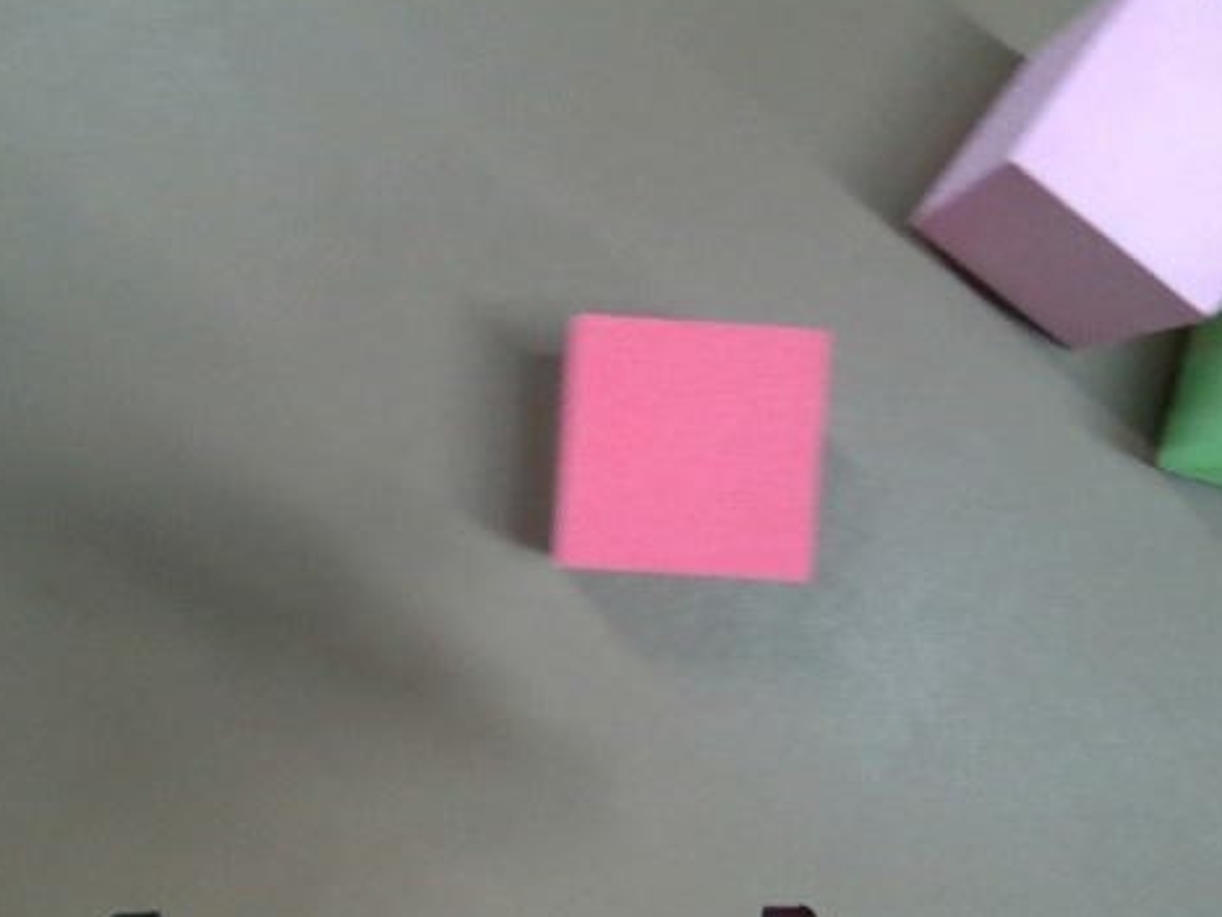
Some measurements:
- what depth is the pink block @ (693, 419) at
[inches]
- 9.3 in
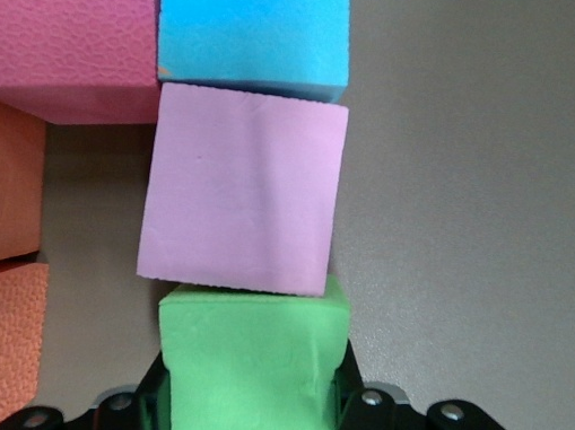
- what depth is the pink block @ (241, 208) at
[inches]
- 5.3 in
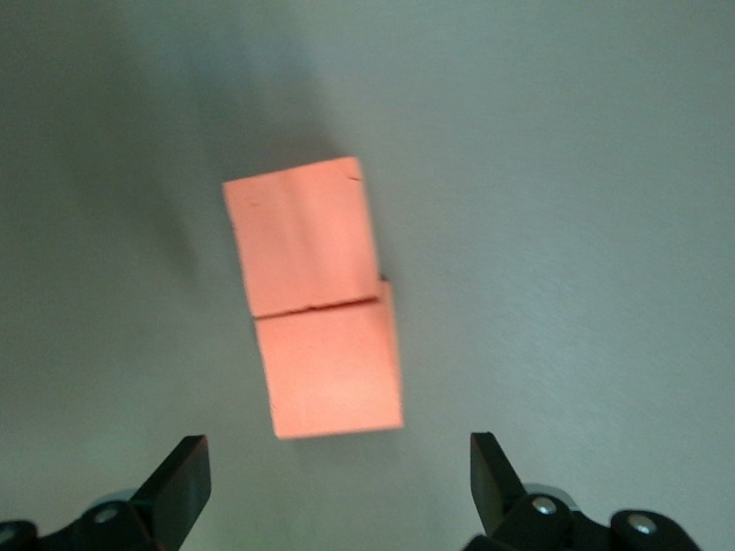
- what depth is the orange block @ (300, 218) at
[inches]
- 7.5 in
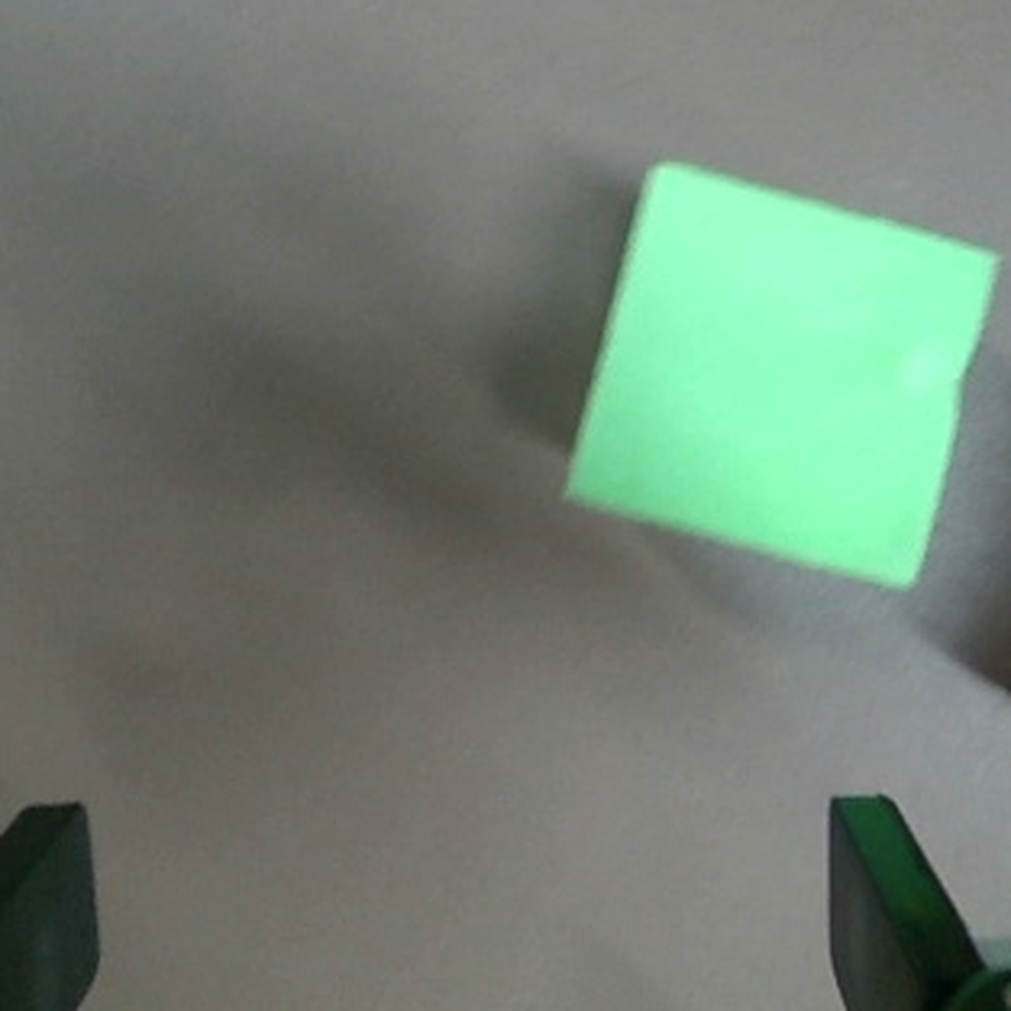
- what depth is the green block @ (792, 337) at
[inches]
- 8.1 in
